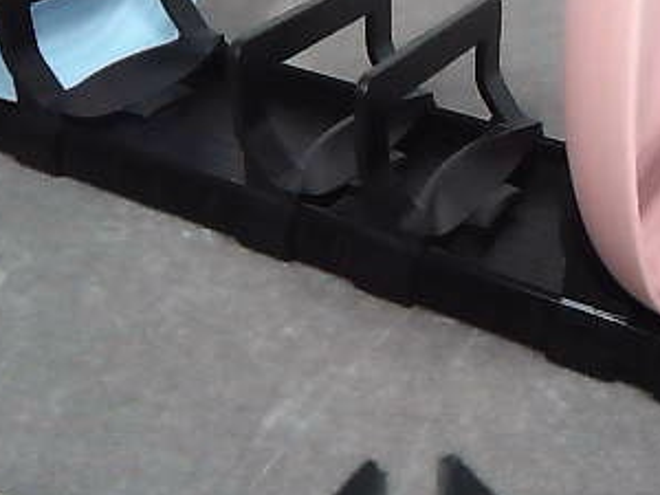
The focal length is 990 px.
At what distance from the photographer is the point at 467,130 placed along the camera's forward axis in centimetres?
42.3

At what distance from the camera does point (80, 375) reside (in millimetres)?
317

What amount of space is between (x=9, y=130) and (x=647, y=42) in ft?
0.853

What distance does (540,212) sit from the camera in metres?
0.393

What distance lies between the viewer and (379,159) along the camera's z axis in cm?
34.5

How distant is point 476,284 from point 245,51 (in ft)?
0.373

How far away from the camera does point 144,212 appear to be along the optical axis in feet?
1.302

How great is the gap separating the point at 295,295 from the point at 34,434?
99mm

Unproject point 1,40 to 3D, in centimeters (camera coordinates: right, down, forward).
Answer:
(-12.9, -8.2, 40.6)

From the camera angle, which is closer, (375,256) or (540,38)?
(375,256)

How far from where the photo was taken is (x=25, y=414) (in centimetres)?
30.2

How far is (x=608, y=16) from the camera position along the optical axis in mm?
229

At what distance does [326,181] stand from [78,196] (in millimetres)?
102

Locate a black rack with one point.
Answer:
(412,192)

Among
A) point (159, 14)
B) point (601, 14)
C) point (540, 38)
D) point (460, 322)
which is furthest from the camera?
point (540, 38)

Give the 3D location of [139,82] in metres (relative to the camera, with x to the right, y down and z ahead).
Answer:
(-0.083, -0.073, 0.448)

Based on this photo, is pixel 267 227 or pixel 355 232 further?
pixel 267 227

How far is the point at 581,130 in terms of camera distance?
0.250m
